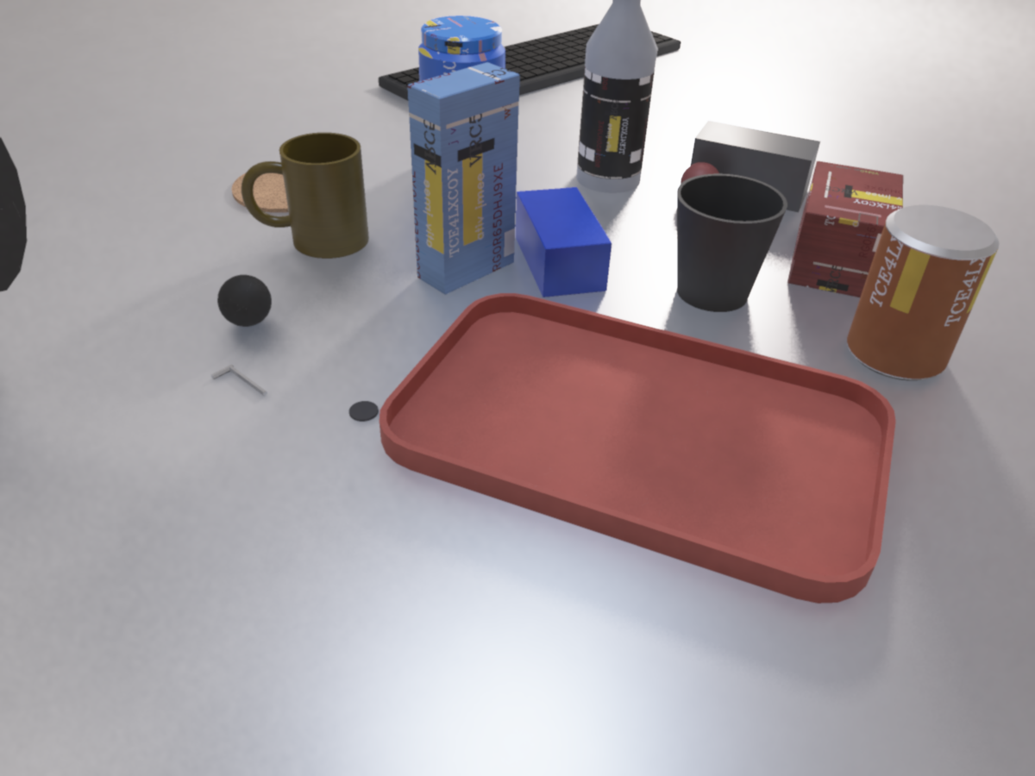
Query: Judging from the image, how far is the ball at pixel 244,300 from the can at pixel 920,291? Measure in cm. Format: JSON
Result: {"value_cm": 48.3}
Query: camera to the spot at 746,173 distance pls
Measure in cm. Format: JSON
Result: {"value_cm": 84.0}
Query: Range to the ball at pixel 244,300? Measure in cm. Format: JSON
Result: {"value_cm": 63.4}
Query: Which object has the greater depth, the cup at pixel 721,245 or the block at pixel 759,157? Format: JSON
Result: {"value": "block"}
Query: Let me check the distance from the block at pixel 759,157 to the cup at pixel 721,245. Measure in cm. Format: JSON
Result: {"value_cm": 22.6}
